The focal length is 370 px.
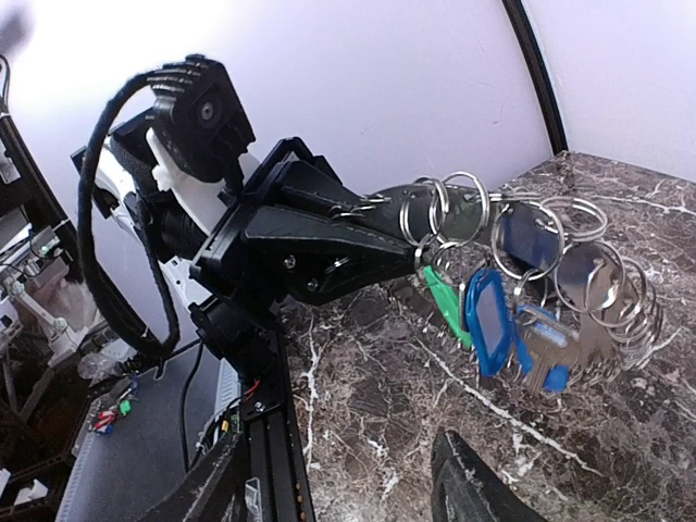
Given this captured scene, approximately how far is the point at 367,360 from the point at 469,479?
1.348 feet

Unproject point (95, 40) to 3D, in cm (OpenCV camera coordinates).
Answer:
(-43.5, -39.7, 48.8)

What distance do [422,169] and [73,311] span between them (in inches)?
49.72

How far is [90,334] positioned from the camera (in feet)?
3.544

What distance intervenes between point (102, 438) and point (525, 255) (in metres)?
0.771

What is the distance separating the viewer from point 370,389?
425 millimetres

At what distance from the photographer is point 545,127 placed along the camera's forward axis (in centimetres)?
73.9

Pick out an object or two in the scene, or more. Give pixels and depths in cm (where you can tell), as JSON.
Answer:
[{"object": "keyring", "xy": [440, 212]}, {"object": "blue keys", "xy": [486, 310], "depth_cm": 9.9}]

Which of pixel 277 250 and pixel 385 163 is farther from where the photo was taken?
pixel 385 163

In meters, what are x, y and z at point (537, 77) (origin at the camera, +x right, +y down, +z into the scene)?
(0.441, -0.406, 0.671)

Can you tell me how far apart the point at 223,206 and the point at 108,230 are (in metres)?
0.571

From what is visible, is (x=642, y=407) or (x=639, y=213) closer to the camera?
(x=642, y=407)

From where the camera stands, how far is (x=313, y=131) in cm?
64.3

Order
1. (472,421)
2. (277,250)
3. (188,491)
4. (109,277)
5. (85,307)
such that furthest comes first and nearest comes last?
(85,307), (109,277), (472,421), (277,250), (188,491)

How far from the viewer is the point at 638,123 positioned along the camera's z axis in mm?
490

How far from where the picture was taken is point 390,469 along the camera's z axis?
1.052ft

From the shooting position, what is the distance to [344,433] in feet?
1.264

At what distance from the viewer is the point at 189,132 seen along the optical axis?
13.4cm
